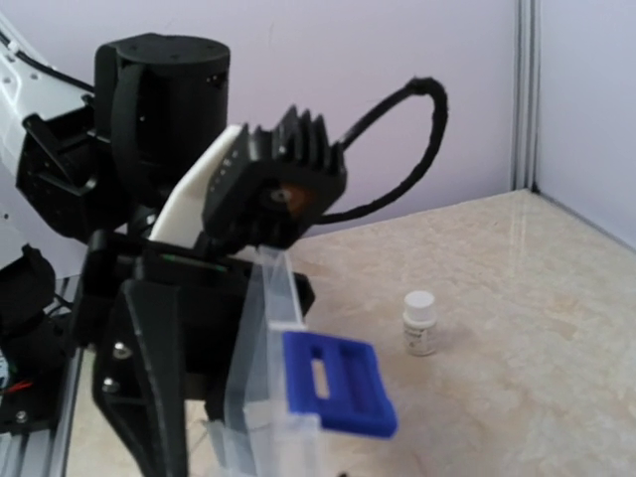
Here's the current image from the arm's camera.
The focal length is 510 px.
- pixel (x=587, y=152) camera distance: 70.7 cm
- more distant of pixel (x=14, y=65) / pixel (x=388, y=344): pixel (x=388, y=344)
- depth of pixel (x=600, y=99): 65.1 cm
